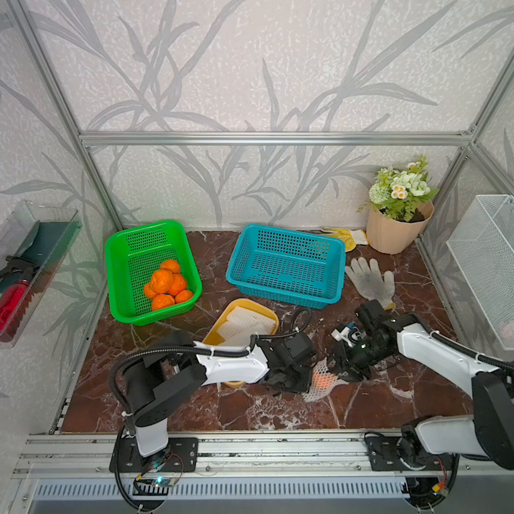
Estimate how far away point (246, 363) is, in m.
0.57
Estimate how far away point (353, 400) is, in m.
0.83
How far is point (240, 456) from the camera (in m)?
0.76
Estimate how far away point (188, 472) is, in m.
0.72
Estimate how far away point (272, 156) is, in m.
1.04
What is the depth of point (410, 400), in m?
0.83
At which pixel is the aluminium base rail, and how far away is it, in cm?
(330, 472), 73.7 cm
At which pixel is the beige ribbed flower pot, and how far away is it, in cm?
(386, 234), 107.5 cm
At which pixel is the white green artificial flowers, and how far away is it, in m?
(402, 194), 0.883 m
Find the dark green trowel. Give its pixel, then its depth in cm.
(54, 241), 70.0 cm
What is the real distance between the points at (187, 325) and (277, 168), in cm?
59.5
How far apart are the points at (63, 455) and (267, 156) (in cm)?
98.9
